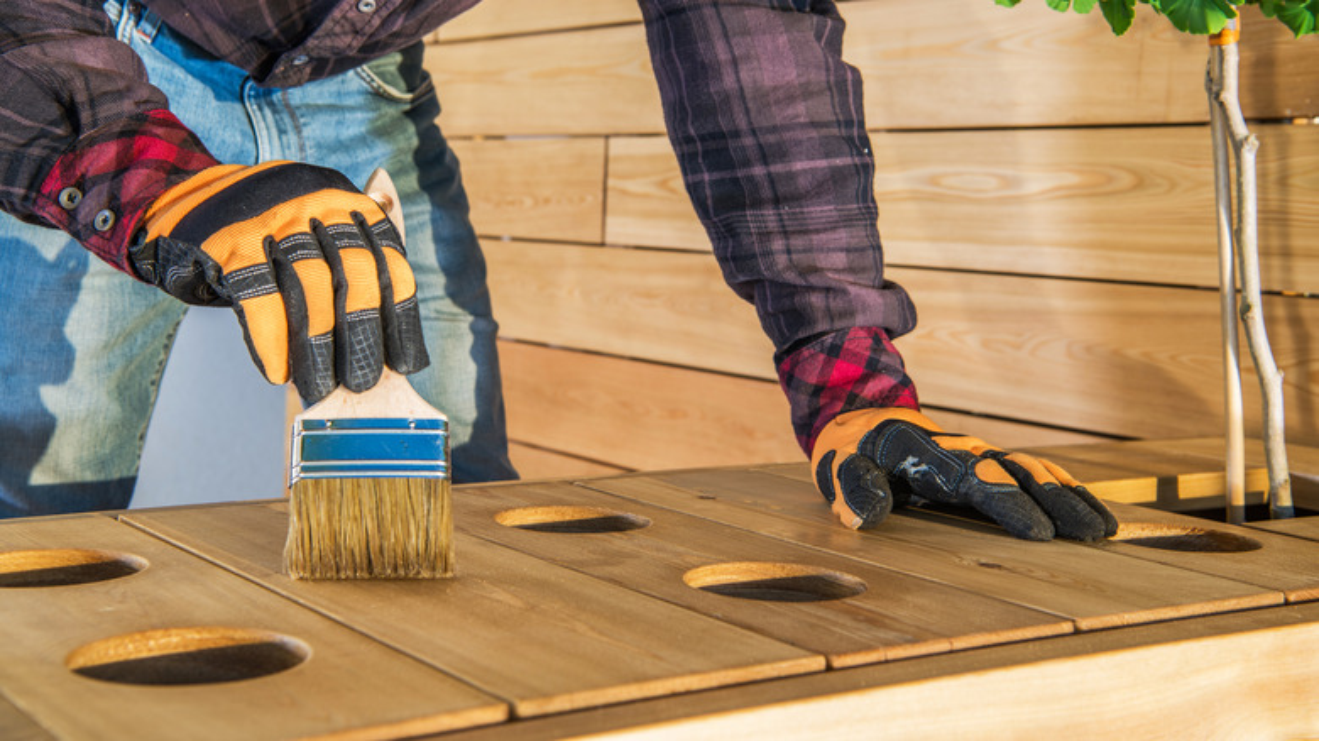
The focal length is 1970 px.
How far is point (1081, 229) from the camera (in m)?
1.962
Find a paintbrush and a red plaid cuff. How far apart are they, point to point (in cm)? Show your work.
Paintbrush: at (369, 477), depth ~ 115.1 cm
Red plaid cuff: at (119, 180), depth ~ 131.1 cm
Gap in the image plane ~ 26.9 cm
Depth gap = 131.1 - 115.1 = 16.0 cm
Total distance = sqrt(gap in the image plane**2 + depth gap**2) = sqrt(26.9**2 + 16.0**2) = 31.3 cm
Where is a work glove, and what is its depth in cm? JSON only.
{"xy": [947, 476], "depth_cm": 133.2}
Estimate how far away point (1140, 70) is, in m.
1.880
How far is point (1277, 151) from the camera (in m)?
1.771
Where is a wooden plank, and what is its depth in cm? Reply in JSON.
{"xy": [504, 620], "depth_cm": 106.5}
